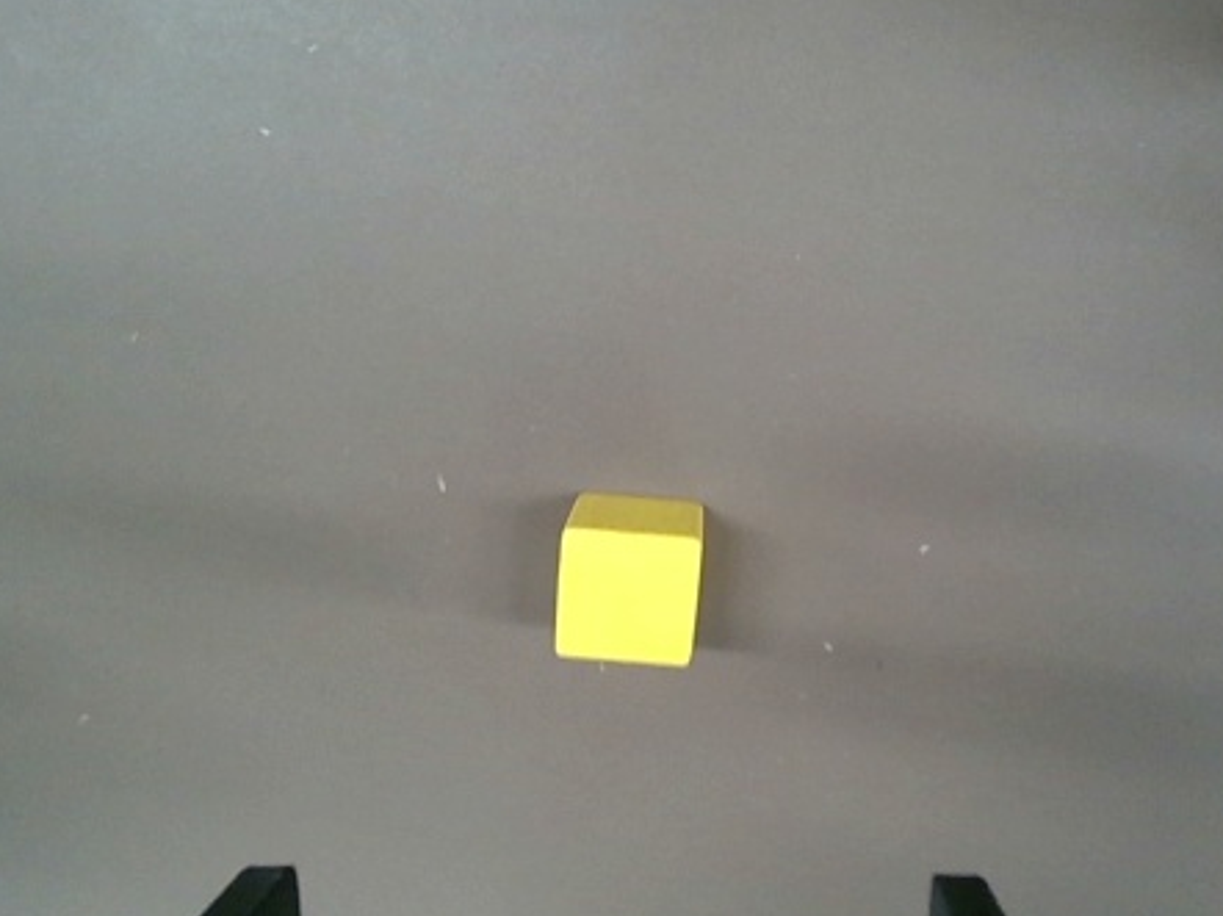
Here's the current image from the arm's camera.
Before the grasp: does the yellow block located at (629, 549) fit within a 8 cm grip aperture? yep
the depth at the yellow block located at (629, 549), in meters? 0.38
